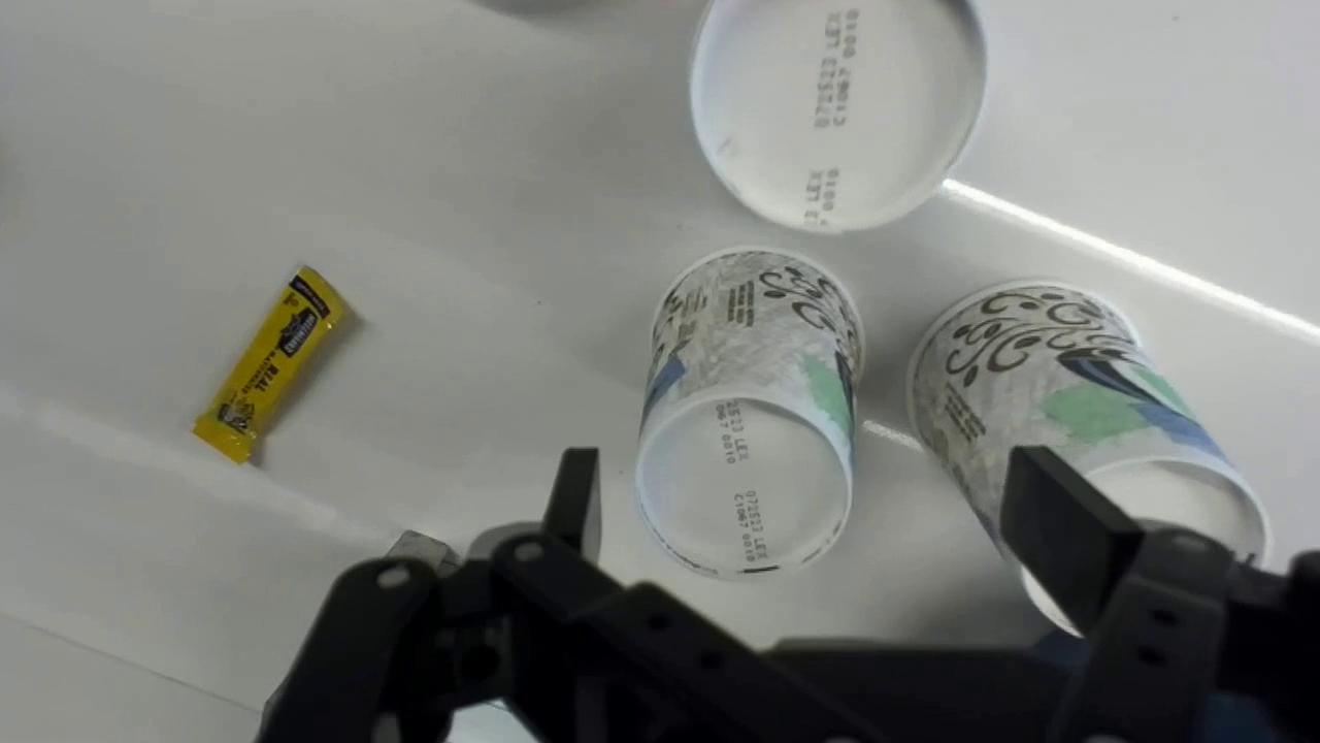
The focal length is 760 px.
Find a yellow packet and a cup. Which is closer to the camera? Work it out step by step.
Yellow packet: pixel (309, 308), depth ≈ 32.6 cm
Cup: pixel (745, 457), depth ≈ 20.7 cm
Compare the depths: 20.7 < 32.6
Closer to the camera: cup
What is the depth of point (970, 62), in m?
0.157
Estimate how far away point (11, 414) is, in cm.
38.1
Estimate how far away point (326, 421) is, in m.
0.355
